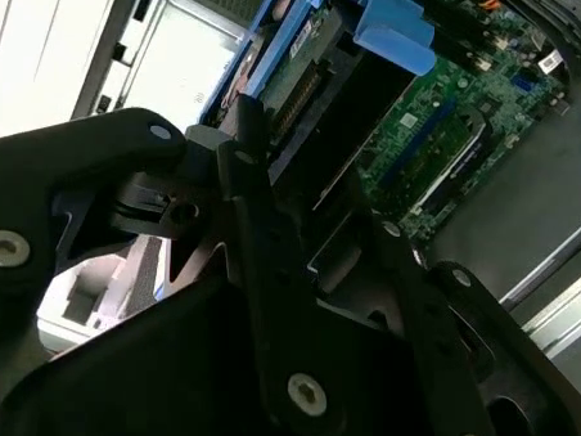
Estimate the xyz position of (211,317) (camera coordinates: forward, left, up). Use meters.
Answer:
(0.078, 0.012, -0.015)

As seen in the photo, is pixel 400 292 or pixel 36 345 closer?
pixel 36 345

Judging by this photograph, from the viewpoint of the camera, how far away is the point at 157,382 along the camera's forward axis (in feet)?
0.215

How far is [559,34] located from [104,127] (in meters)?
0.366

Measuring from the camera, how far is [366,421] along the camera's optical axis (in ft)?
0.245

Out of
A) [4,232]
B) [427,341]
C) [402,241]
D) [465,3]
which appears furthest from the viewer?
[465,3]

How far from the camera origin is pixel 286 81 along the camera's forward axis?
0.462 ft

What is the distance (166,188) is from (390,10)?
0.218 feet

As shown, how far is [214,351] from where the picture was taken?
0.074 meters

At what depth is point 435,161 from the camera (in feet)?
1.443

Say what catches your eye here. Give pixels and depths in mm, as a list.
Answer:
- disk (307, 44): 136 mm
- motherboard (442, 121): 456 mm

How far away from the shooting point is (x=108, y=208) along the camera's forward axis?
0.329ft

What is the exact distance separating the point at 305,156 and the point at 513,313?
0.329 m

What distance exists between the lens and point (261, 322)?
73 mm

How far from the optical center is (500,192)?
0.481 meters

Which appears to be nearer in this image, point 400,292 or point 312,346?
point 312,346

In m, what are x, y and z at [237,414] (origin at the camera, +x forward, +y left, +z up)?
(0.067, 0.007, -0.025)
